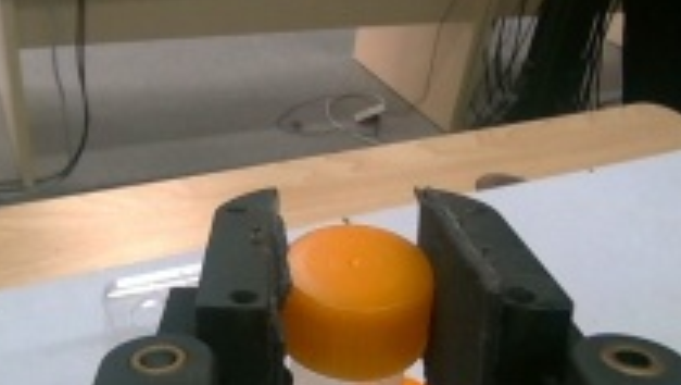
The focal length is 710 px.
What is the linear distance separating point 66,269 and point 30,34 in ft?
3.814

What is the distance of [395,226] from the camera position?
1.378 feet

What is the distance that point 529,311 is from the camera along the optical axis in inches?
3.08

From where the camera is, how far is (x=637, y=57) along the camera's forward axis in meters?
1.488

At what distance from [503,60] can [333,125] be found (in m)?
0.470

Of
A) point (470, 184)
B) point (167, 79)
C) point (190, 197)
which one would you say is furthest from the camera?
point (167, 79)

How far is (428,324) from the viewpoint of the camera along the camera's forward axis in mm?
102

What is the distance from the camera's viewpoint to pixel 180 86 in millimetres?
2085

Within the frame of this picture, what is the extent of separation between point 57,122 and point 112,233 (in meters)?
1.533

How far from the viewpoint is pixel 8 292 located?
32.8 centimetres

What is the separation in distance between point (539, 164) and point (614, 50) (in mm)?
1169

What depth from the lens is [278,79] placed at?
2.212 metres

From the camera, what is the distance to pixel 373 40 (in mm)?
2264

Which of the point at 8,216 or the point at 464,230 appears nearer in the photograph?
the point at 464,230

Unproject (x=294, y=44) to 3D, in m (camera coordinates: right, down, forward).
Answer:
(-0.164, -0.507, 2.474)

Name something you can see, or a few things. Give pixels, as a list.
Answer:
- orange-capped clear tube (353,318)

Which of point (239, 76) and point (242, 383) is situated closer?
point (242, 383)

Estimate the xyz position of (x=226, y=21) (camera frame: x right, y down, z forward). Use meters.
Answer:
(-0.252, -0.371, 1.553)
